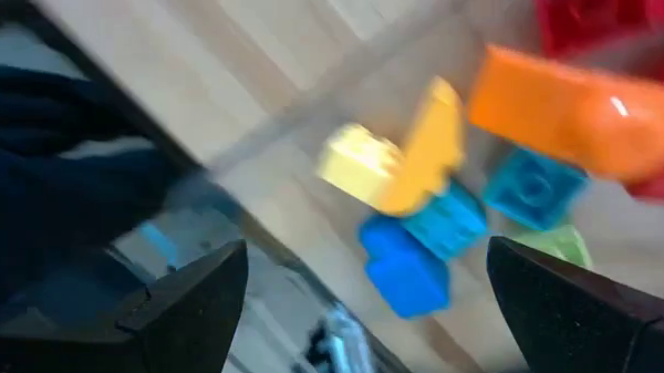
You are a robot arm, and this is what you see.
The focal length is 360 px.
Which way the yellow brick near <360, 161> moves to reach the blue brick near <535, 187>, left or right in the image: right.
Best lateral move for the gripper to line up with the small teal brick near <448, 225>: right.
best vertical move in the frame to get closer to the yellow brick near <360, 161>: up
